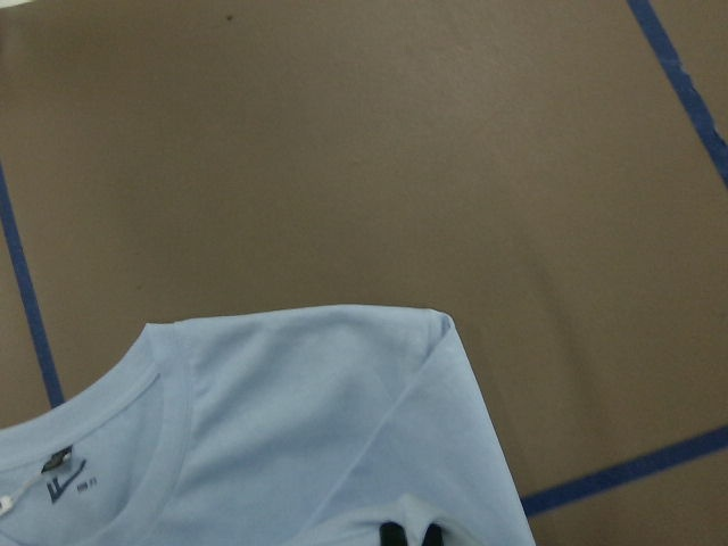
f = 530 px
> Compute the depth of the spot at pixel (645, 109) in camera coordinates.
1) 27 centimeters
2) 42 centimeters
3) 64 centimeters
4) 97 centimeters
1
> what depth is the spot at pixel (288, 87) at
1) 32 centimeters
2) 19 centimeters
1
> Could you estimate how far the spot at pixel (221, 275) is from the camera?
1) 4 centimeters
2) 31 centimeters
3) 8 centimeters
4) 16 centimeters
2
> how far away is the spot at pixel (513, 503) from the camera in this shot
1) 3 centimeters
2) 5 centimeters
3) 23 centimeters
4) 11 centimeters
3
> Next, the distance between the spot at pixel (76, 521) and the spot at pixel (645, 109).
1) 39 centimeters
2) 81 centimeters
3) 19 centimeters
1
